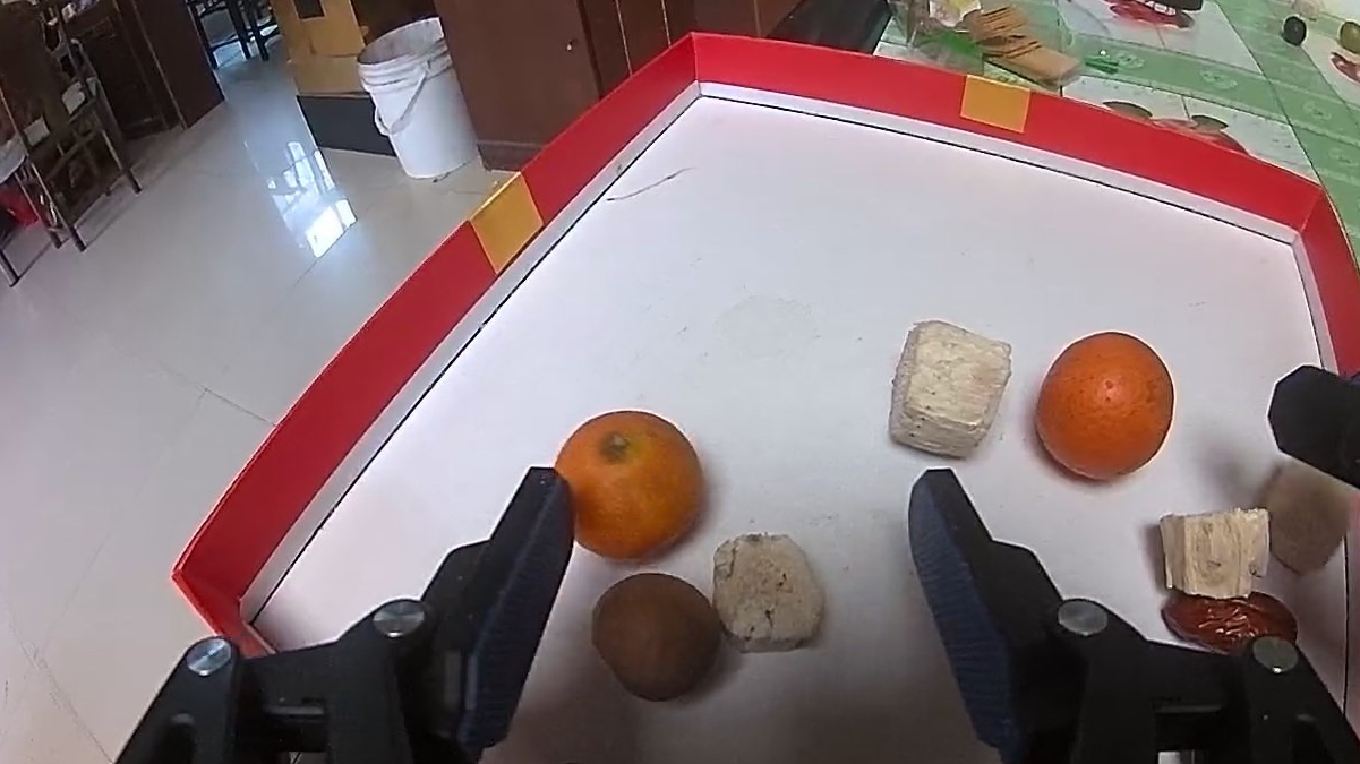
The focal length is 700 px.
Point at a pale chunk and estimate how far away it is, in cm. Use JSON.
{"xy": [952, 374], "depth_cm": 13.9}
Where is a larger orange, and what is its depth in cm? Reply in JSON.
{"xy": [632, 471], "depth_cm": 12.7}
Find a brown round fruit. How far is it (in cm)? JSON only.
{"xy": [657, 629], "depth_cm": 11.0}
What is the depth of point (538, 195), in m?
0.206
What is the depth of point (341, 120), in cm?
184.1
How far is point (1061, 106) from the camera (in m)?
0.223
